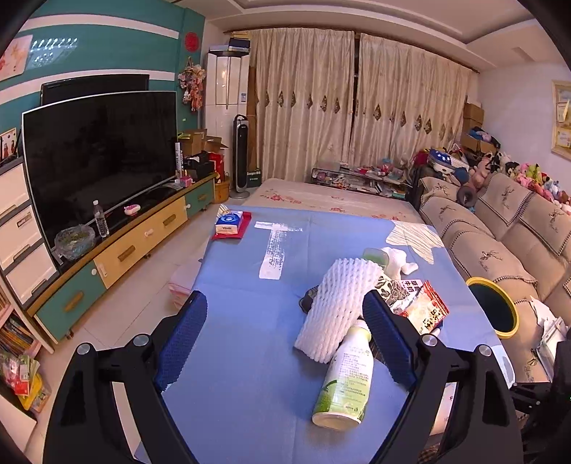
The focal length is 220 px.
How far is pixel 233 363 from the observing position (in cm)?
25.1

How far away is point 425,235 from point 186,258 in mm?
1517

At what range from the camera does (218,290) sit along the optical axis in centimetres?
36.7

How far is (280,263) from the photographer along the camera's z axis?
0.447 m

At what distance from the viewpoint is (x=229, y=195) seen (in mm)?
2593

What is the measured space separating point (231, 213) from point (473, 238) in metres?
1.590

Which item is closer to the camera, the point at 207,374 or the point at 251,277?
the point at 207,374

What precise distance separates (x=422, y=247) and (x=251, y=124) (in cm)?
269.8

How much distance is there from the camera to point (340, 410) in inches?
6.25

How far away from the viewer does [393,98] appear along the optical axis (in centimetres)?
228.3

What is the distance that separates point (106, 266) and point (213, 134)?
1.930 m

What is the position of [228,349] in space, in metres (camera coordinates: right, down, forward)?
(-0.079, 0.162, 0.269)

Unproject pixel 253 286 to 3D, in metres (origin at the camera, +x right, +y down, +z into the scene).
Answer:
(-0.056, 0.096, 0.383)

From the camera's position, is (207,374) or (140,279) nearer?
(207,374)

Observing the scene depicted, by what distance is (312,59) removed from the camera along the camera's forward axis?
222.4 centimetres

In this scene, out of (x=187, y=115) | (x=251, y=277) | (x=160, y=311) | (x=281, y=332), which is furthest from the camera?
(x=187, y=115)

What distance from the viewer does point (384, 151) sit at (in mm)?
2714

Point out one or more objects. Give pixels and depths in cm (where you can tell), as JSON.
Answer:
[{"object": "sofa", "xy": [502, 251]}, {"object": "red snack packet", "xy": [425, 309], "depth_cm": 26.8}, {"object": "white foam net", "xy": [335, 309]}, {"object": "tissue pack", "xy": [230, 224], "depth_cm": 50.8}, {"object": "blue tablecloth", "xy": [247, 360], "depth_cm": 25.8}, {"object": "TV", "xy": [99, 157], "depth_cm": 107.2}]
